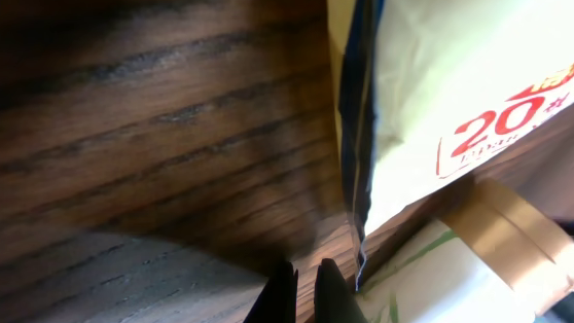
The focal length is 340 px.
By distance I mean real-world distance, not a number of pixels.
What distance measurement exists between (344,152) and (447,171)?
0.091 feet

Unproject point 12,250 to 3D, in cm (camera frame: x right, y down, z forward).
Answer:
(-4.1, 1.3, 5.1)

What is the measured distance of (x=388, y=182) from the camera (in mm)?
67

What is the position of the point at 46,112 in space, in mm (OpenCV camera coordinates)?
(-30, -6, 42)

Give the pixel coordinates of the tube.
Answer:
(452,280)

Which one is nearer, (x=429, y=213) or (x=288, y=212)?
(x=288, y=212)

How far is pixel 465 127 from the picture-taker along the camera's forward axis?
63mm

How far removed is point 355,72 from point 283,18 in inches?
0.55

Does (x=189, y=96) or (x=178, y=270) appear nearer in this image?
(x=189, y=96)

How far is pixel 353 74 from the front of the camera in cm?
5.3

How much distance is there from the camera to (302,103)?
6.4cm

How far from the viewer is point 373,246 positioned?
0.433 ft

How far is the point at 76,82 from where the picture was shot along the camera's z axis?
0.042m

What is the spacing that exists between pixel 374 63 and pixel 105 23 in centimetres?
3.5

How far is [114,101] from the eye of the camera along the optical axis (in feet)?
0.149

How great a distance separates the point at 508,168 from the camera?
17.3 cm

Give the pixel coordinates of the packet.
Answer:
[462, 65]

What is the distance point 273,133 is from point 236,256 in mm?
35

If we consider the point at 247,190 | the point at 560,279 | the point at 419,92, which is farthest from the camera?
the point at 560,279
